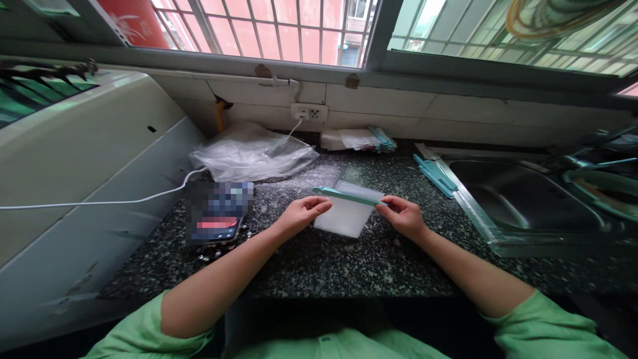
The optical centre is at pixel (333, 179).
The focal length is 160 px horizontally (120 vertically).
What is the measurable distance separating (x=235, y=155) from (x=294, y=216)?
0.331 m

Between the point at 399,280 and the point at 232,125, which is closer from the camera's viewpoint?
the point at 399,280

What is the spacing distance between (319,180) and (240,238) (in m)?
0.235

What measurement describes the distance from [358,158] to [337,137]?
10.7cm

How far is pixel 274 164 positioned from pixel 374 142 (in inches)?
11.97

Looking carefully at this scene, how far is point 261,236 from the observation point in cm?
24.2

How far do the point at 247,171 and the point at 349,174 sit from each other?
266 mm

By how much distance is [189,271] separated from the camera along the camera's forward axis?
25.5cm

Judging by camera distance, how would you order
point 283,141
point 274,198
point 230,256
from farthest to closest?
point 283,141
point 274,198
point 230,256

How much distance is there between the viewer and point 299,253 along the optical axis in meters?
0.286

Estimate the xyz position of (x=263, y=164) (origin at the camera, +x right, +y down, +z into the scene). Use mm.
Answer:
(-194, -56, 434)

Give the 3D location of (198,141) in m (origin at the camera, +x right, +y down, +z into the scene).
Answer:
(-0.402, -0.151, 0.467)

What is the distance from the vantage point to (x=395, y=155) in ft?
1.763

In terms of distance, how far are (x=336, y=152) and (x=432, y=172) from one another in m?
0.302

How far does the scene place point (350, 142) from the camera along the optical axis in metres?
0.479

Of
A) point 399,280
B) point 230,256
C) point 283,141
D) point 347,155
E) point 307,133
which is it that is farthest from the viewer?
point 307,133

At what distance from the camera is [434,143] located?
61.4 centimetres

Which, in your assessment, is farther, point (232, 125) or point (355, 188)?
point (232, 125)

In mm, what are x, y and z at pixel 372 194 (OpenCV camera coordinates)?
(69, 34, 282)

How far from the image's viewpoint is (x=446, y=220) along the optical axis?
1.200ft

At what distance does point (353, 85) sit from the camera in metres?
0.444

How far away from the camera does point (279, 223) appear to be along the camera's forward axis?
25.0 cm

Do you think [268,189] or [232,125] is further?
[232,125]
